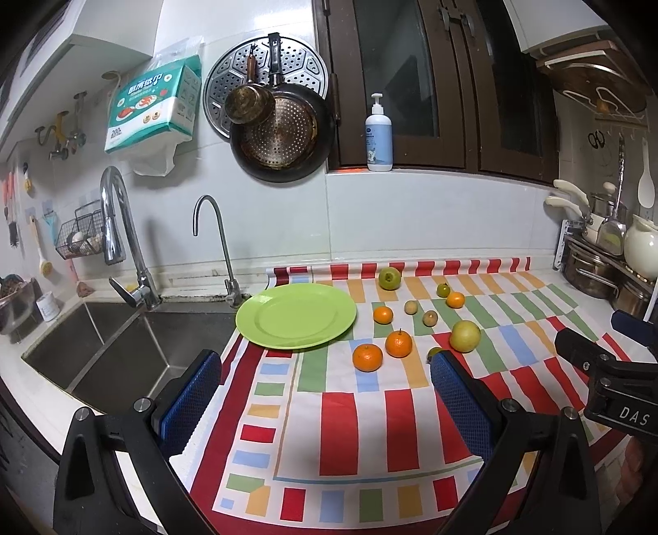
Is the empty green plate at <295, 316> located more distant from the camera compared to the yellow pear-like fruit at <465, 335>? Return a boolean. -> true
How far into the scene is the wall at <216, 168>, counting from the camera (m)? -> around 0.513 metres
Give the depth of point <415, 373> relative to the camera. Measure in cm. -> around 31.9 centimetres
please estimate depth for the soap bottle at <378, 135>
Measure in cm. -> around 47.8 centimetres
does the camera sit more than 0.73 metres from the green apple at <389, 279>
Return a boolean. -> false
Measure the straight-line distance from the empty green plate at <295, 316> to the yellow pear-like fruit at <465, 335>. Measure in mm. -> around 295 millimetres
